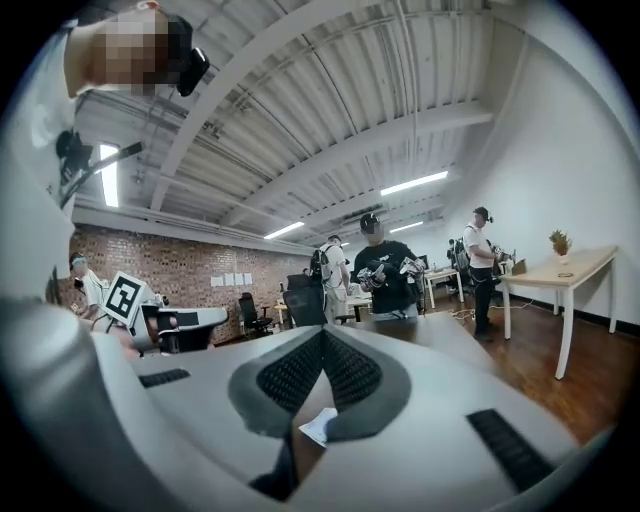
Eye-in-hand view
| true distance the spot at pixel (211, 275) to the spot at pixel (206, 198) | 6 ft. |
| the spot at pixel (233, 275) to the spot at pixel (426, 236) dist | 19 ft. |
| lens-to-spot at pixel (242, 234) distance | 12 ft. |
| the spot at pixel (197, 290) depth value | 9 ft. |
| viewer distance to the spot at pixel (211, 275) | 10 ft. |
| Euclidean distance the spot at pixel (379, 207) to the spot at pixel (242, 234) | 13 ft. |
